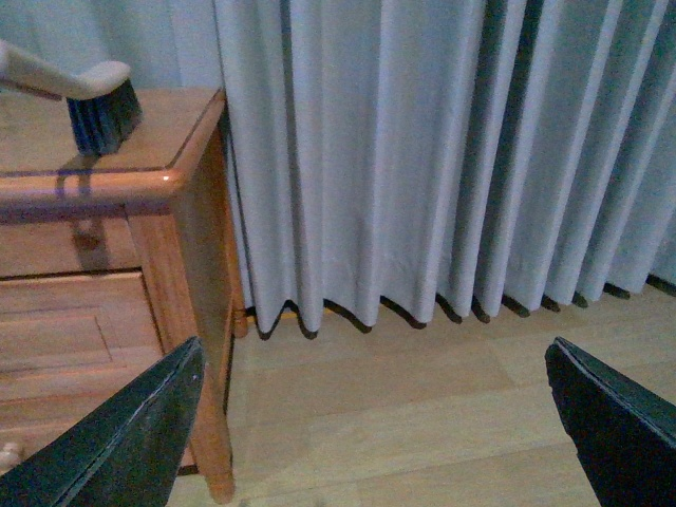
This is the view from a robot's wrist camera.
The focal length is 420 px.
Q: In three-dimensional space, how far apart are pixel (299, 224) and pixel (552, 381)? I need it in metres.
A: 0.707 metres
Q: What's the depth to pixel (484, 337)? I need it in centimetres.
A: 97.4 centimetres
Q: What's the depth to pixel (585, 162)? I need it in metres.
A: 0.806 metres
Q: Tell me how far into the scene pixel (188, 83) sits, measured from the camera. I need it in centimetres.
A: 66.3 centimetres
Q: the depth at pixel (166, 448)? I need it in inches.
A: 3.3 inches
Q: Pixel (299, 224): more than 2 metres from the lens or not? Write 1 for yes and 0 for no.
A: 0
